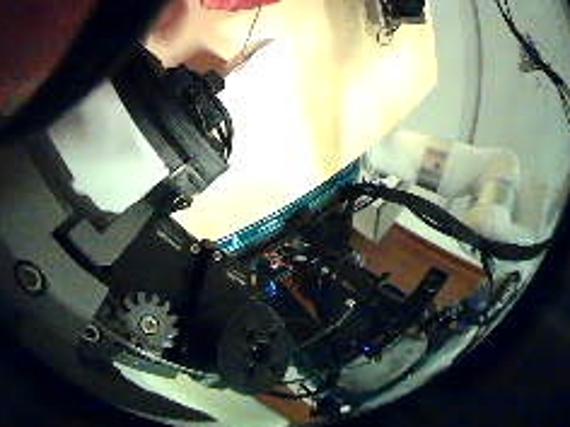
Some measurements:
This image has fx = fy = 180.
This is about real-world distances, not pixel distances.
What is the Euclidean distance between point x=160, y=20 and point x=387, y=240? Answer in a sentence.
It comes to 1715 mm.
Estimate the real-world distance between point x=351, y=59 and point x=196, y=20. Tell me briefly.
Roughly 188 mm in a straight line.
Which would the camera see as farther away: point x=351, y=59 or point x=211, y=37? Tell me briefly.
point x=351, y=59
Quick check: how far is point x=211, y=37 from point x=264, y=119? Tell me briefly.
approx 88 mm
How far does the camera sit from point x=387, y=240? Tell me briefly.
About 1479 mm from the camera.
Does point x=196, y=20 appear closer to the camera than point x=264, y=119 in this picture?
Yes.
